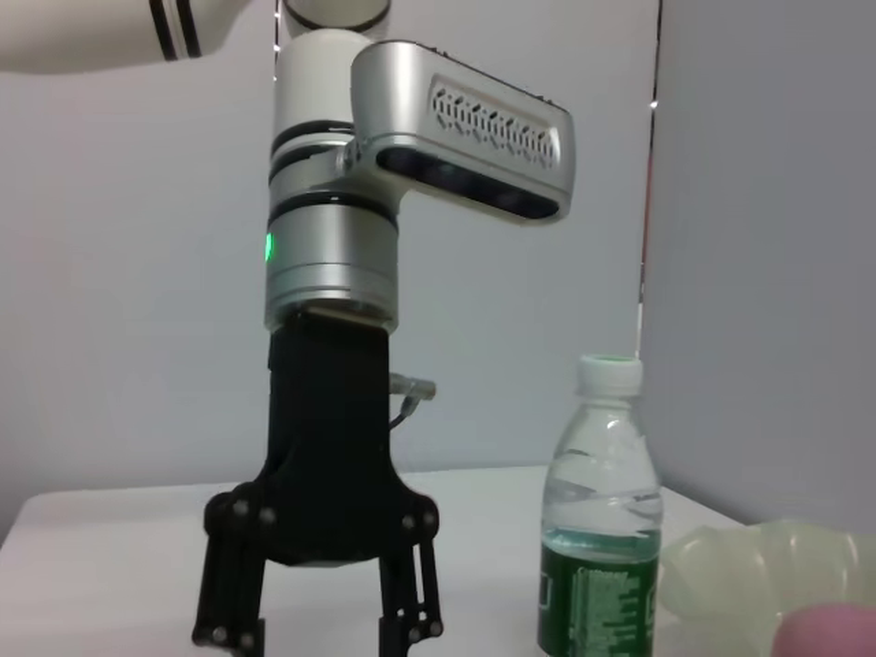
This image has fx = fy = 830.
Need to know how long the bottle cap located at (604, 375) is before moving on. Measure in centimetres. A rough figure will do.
3 cm
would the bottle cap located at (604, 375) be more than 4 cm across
No
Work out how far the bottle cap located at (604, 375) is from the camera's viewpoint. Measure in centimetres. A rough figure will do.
41 cm
